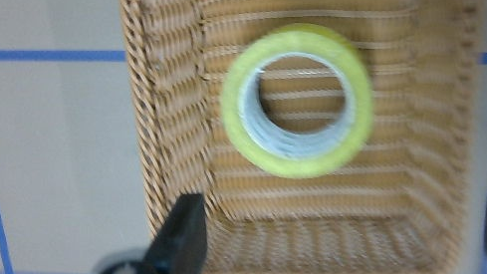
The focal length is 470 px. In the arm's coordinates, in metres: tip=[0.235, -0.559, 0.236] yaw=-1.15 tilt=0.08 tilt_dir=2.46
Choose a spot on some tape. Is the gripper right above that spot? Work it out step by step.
Tape: pixel (298, 102)
Spot straight below the gripper: (349, 80)
Offset right in the image ≈ -0.044 m
Offset up in the image ≈ -0.029 m
Image right, in the arm's axes = (cos(yaw), sin(yaw)) = (cos(-1.15), sin(-1.15)) = (0.408, -0.913)
Image up, in the arm's axes = (-sin(yaw), cos(yaw)) = (0.913, 0.408)
Move = offset right × image right + offset up × image up = -0.044 × (0.408, -0.913) + (-0.029) × (0.913, 0.408) = (-0.044, 0.028) m
Goal = tip + move = (0.235, -0.559) + (-0.044, 0.028) = (0.191, -0.531) m
Distance to move = √((-0.044)² + 0.028²) = 0.052 m
Lined up (within 0.02 m)? 0.052 ≥ 0.02, so no
